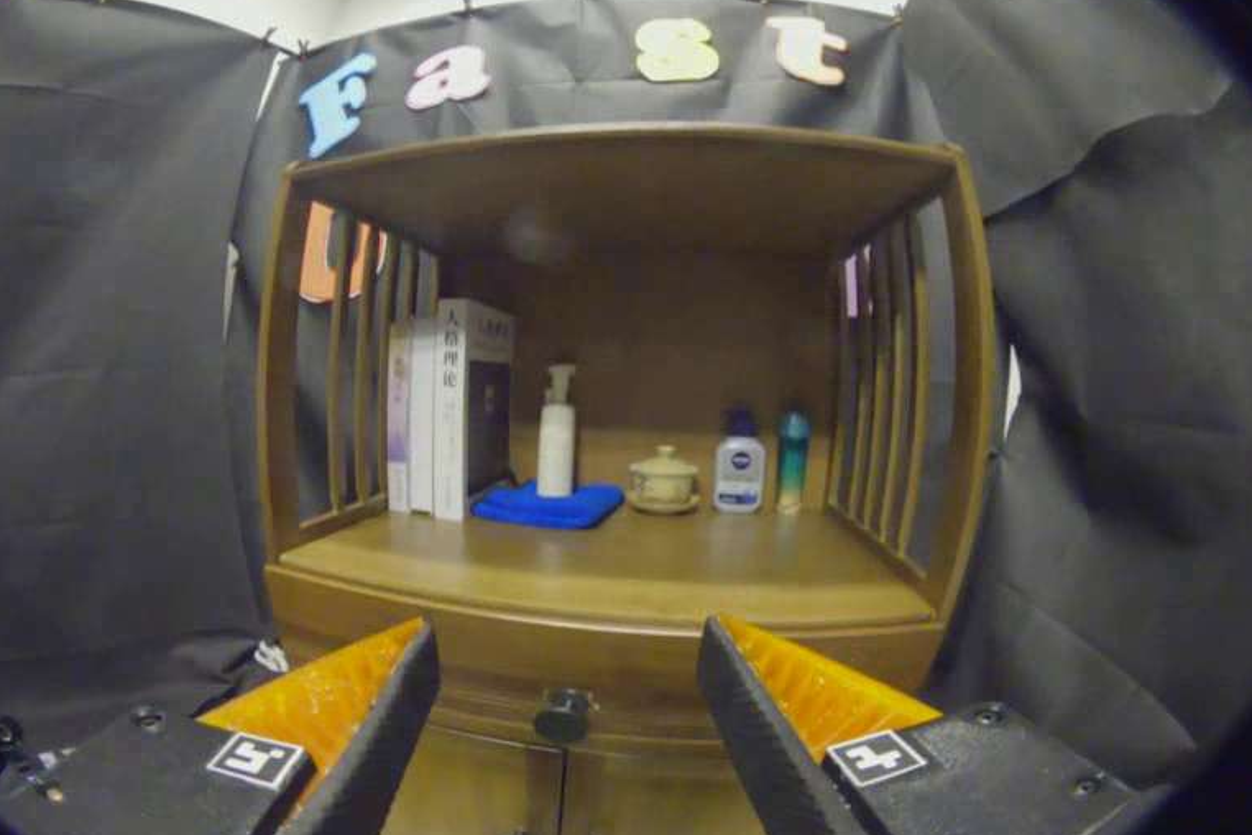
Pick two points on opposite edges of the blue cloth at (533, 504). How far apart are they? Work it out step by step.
Actual size ≈ 15.5 cm
Edges: (475, 502), (613, 508)
Size in pixels = √((613 - 475)² + (508 - 502)²) = 138 px
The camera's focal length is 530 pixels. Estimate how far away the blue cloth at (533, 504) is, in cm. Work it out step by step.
Depth = focal length · actual size / size in pixels = 530 · 15.5 / 138 = 59.5 cm
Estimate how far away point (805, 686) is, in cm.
9.9
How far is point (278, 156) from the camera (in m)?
1.027
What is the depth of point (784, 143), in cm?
30.9
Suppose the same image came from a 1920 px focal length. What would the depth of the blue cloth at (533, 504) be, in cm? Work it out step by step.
Depth = focal length · actual size / size in pixels = 1920 · 15.5 / 138 = 215.7 cm
